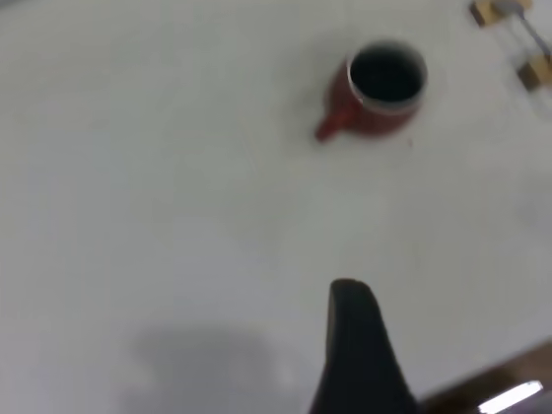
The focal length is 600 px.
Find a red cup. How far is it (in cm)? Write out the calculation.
Pixel: (378, 88)
Opposite edges: (363, 133), (392, 40)
Size in pixels = √((392 - 363)² + (133 - 40)²) = 97 px
Real size ≈ 9.6 cm
Distance = focal length × real size / size in pixels = 600 × 9.6 / 97 = 59.4 cm
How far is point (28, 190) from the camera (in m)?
0.636
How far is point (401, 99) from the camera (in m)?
0.604
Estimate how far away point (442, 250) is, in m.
0.619
